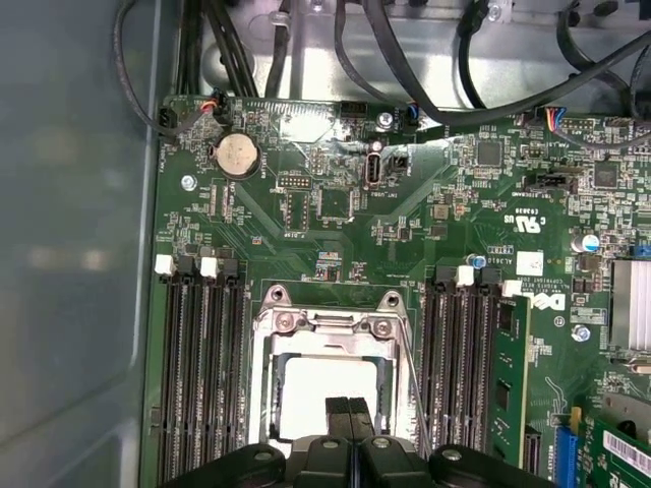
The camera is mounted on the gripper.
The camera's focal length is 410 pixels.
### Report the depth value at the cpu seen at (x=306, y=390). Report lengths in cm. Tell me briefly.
19 centimeters from the camera.

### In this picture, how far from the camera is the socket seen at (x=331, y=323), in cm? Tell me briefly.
Depth: 19 centimeters.

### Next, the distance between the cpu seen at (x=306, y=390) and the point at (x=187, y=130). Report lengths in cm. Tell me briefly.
That's roughly 14 centimeters.

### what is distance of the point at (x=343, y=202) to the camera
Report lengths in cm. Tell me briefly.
Roughly 20 centimeters from the viewpoint.

